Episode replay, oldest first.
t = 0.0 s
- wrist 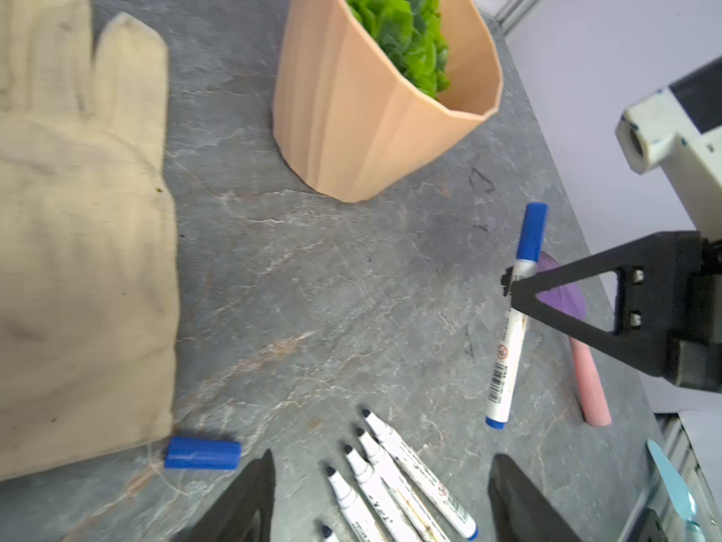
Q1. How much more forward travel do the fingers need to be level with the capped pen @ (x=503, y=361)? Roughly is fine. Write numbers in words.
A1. Four inches

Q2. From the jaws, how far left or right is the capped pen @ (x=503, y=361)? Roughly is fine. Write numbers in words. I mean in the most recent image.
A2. Three inches right

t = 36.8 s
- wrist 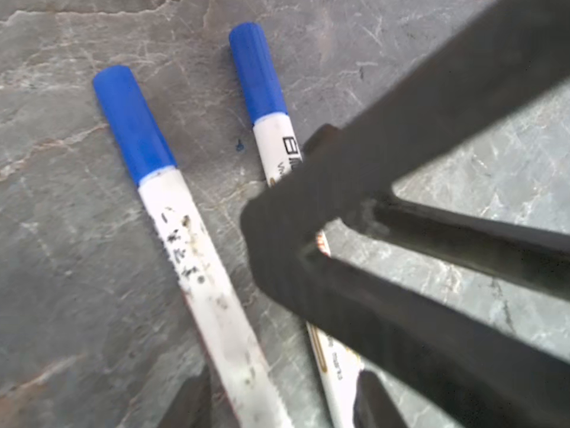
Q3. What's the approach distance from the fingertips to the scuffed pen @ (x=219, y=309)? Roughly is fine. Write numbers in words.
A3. One inch

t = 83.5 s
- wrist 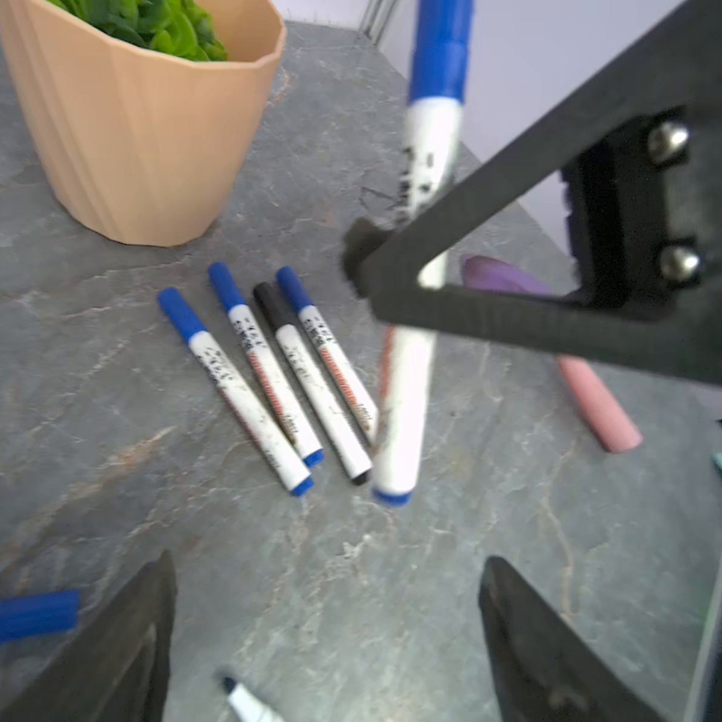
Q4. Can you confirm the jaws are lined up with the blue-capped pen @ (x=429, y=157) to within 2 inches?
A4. No

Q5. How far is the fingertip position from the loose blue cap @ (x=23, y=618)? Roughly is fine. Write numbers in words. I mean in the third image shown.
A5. Five inches

